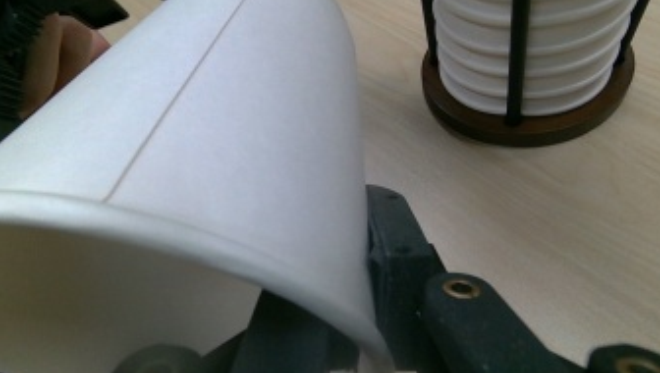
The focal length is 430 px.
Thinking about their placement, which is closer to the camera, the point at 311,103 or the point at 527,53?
the point at 311,103

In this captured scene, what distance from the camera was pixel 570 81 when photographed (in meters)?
0.200

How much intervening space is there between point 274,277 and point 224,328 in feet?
0.284

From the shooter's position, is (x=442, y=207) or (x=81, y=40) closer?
(x=81, y=40)

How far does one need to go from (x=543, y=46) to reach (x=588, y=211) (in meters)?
0.076

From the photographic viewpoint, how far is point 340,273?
0.070m

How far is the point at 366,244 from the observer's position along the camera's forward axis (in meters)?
0.086

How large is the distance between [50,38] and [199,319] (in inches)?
5.00

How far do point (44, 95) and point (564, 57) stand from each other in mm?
221

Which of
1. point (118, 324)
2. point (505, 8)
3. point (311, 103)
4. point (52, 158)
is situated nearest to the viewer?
point (52, 158)

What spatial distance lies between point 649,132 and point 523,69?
7.6 centimetres

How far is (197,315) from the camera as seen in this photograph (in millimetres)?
131

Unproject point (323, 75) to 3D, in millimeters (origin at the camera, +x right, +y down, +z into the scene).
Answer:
(-2, -26, 101)

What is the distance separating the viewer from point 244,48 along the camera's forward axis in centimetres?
8.9

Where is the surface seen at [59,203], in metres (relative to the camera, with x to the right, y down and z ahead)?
(-0.034, 0.002, 0.053)

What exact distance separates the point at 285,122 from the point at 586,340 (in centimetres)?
15.5

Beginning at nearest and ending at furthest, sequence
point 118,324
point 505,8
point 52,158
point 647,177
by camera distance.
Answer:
point 52,158 < point 118,324 < point 505,8 < point 647,177

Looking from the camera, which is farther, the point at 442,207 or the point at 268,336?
the point at 442,207

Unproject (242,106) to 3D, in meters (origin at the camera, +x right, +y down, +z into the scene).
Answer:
(-0.016, -0.014, 0.076)

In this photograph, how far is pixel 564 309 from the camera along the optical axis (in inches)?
6.86

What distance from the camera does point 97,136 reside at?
0.063m

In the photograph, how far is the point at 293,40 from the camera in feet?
0.330

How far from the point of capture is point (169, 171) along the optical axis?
60 mm
